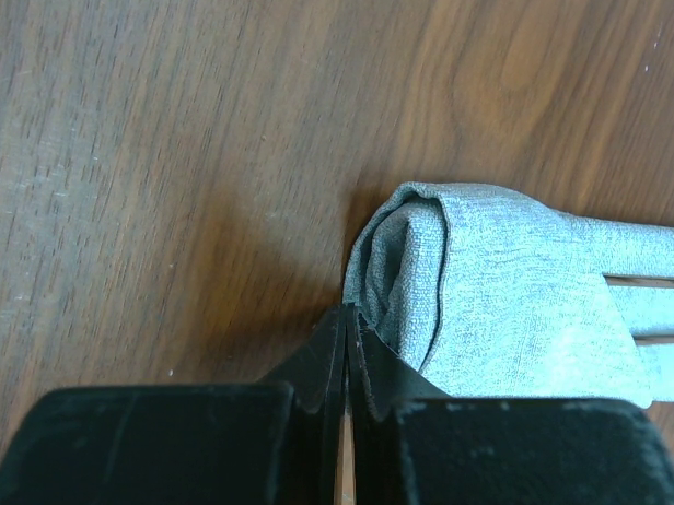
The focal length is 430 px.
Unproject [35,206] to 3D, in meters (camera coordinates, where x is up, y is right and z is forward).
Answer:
(0.012, -0.079, 0.114)

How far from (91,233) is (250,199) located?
4.4 cm

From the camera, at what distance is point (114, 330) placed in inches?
5.00

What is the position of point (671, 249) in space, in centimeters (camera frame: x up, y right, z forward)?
(0.1, 14.4, 17.9)

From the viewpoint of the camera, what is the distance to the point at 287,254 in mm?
141

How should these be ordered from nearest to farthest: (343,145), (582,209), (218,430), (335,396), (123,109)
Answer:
(218,430) → (335,396) → (123,109) → (343,145) → (582,209)

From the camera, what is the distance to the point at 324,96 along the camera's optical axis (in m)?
0.13

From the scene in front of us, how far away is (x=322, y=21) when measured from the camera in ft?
0.42

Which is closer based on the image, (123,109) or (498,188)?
(123,109)

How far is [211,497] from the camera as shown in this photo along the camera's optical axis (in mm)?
29

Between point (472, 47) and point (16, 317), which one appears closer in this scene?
point (16, 317)

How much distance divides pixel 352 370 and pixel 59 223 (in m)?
0.09

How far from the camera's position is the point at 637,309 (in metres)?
0.18

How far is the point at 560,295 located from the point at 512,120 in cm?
6.8

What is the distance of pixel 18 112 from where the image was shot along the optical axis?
10.8 centimetres

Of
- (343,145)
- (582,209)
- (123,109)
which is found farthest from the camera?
(582,209)

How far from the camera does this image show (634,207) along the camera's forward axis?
196mm

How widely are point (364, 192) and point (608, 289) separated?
10.2 cm

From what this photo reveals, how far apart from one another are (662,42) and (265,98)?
176 millimetres

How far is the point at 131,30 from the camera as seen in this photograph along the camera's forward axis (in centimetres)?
11.3

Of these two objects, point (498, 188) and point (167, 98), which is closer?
point (167, 98)

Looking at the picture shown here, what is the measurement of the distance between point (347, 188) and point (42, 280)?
0.09 m

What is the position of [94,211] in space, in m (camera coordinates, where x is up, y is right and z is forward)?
(0.011, -0.066, 0.119)
